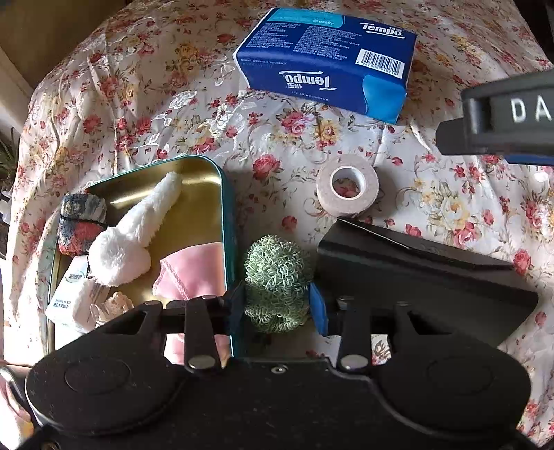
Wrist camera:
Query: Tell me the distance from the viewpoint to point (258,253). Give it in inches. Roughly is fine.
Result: about 6 in
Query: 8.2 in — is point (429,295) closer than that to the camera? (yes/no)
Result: yes
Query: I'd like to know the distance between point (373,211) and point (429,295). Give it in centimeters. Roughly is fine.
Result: about 9 cm
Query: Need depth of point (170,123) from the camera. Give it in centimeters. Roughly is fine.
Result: about 26 cm
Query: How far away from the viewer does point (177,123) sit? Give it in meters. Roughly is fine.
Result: about 0.25 m
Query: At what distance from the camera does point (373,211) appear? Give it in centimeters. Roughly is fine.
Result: about 20 cm
